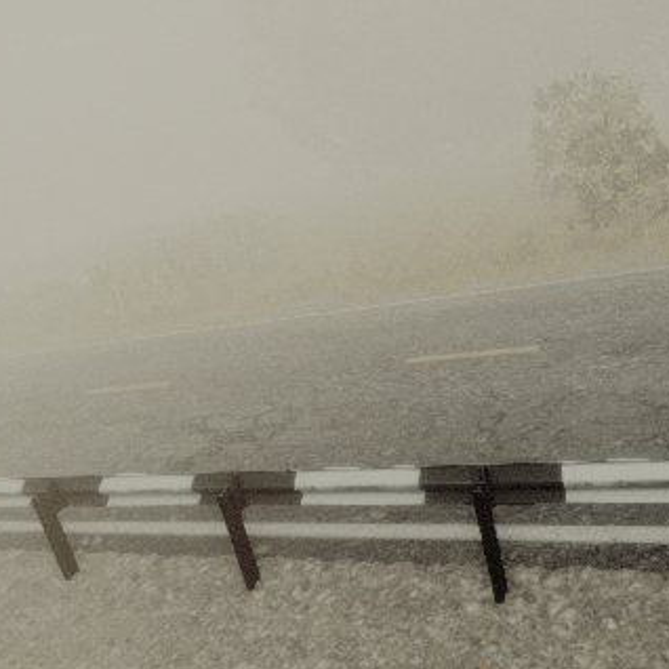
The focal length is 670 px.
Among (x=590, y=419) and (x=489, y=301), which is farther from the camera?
(x=489, y=301)

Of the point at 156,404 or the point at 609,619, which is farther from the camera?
the point at 156,404

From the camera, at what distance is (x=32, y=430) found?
1041cm

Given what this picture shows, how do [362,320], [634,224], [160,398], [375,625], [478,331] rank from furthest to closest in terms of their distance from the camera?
1. [634,224]
2. [362,320]
3. [160,398]
4. [478,331]
5. [375,625]

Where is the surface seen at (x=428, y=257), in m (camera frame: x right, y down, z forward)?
(2.15, -1.72, 14.94)

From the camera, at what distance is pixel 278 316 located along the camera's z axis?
49.2ft

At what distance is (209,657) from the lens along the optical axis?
4850 millimetres

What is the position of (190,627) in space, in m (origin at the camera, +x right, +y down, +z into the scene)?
(-1.08, 2.25, 5.23)

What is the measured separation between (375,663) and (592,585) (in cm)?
153

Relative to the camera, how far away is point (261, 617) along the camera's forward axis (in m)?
5.12

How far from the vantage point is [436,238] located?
1721 centimetres

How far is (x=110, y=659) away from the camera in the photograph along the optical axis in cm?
514

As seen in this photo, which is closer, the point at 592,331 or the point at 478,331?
the point at 592,331

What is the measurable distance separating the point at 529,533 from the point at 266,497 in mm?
2083

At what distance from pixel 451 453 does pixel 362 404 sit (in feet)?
5.97

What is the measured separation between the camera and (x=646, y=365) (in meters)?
6.91

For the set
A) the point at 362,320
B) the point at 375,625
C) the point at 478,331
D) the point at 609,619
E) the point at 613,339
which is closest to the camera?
the point at 609,619

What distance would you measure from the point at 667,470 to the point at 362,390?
4.67 metres
